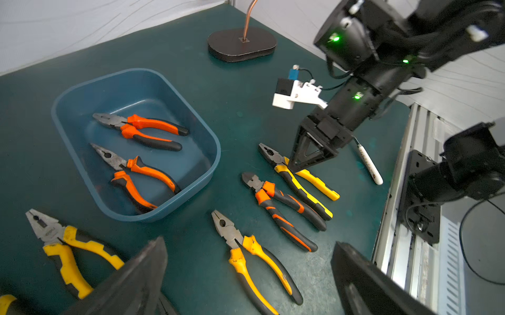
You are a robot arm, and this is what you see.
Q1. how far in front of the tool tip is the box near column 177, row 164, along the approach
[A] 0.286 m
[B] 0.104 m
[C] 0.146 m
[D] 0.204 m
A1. D

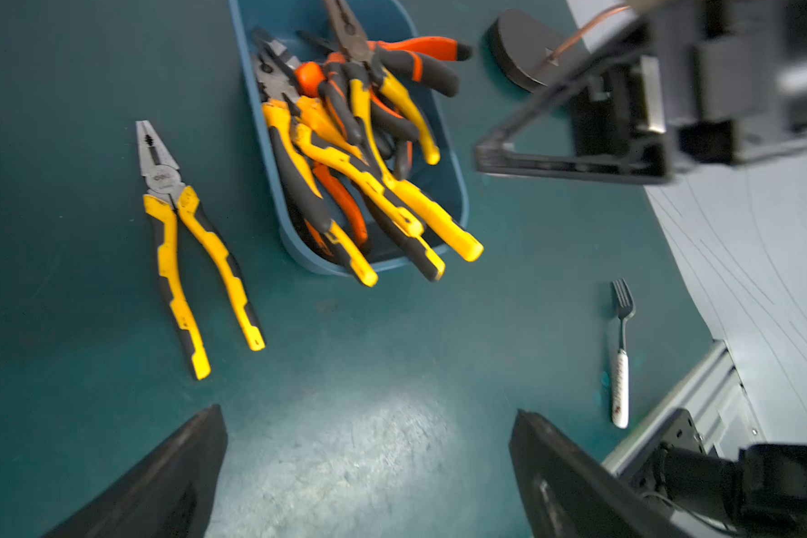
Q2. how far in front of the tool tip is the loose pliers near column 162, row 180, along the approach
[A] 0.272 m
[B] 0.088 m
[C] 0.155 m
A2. C

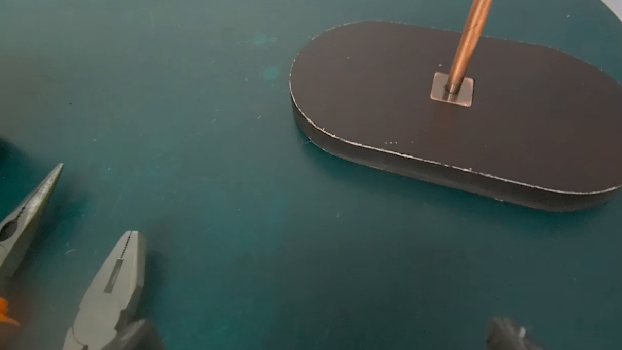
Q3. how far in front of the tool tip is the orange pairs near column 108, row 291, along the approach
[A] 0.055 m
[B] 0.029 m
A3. A

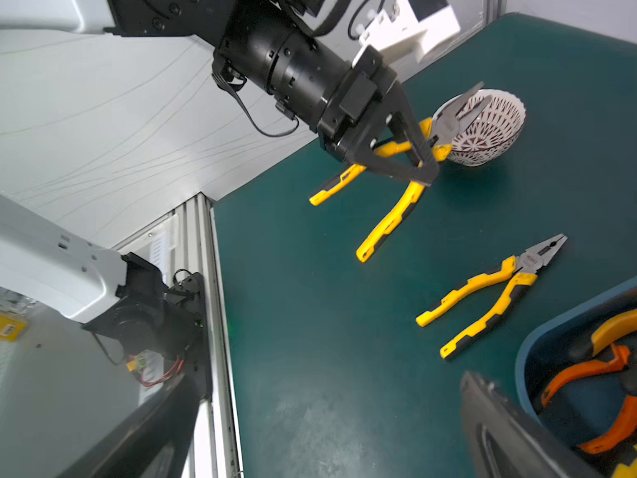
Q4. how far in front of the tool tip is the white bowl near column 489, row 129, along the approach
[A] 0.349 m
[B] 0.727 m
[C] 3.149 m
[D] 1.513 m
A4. A

